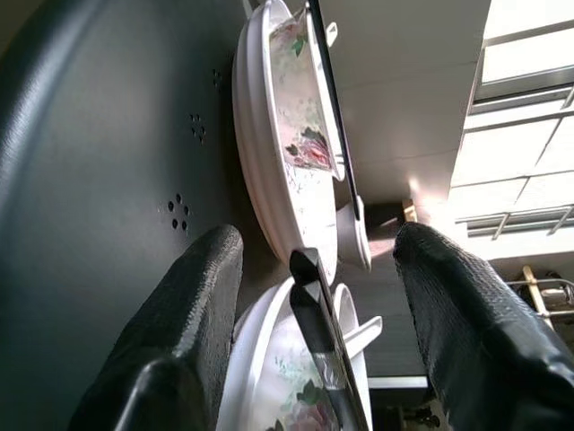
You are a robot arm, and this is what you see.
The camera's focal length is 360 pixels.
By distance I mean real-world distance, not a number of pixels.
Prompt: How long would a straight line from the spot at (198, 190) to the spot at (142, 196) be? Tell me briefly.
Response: 2.0in or so.

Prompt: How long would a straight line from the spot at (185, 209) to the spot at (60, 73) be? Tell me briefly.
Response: Approximately 3.4in.

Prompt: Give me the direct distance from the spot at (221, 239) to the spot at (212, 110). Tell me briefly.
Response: Roughly 6.4in in a straight line.

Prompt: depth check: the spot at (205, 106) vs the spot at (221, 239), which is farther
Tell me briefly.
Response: The more distant is the spot at (205, 106).

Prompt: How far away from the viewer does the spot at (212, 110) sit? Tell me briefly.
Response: I'd say 9.2in.

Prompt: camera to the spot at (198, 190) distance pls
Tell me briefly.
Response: About 7.8in from the camera.

